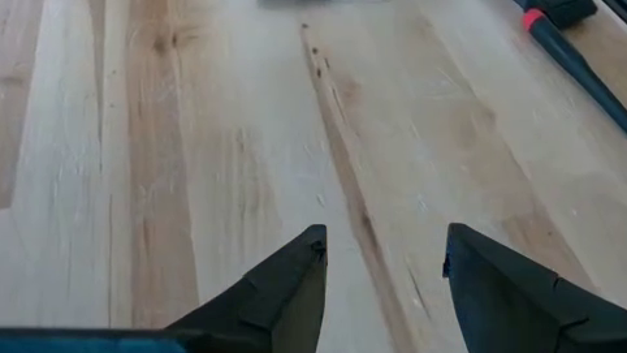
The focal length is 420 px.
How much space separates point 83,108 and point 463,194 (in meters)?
0.227

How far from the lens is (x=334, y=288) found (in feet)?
0.637

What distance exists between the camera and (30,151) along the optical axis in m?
0.249

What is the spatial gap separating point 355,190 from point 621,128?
165 millimetres

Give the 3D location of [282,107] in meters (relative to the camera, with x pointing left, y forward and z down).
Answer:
(0.018, 0.256, -0.042)

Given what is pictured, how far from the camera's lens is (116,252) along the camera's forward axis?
21.2 cm

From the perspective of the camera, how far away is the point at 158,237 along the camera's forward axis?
0.215 metres

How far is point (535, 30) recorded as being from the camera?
0.270m

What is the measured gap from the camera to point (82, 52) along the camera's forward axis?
29.3cm

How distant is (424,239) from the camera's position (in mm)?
204

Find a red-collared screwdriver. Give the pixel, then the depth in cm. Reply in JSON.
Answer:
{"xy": [612, 102], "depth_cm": 23.5}

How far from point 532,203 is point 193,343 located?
0.702 feet

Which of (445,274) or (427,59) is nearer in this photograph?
(445,274)

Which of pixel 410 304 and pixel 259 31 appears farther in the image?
pixel 259 31

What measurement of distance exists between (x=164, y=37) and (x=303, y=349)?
0.895 feet

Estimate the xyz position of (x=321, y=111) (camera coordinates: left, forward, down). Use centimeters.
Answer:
(-0.6, 25.3, -3.9)

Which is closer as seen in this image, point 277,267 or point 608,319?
point 608,319

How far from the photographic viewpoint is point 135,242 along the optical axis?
0.702 ft
